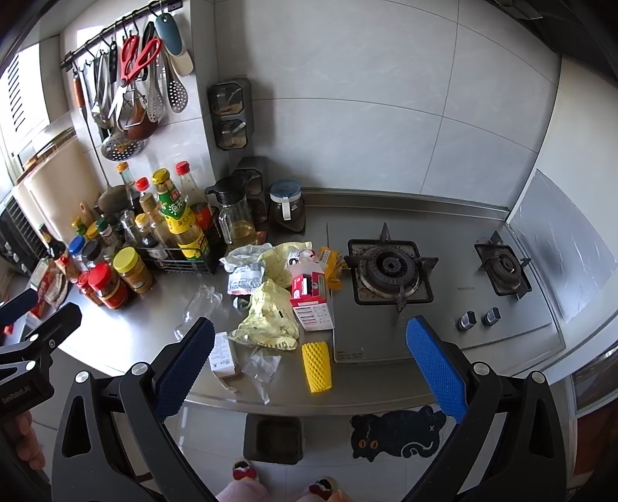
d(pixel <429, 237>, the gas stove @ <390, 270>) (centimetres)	22
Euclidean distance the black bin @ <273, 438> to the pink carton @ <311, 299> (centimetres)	81
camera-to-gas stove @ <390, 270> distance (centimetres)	53
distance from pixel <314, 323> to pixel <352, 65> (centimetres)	58
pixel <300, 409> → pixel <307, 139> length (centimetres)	62
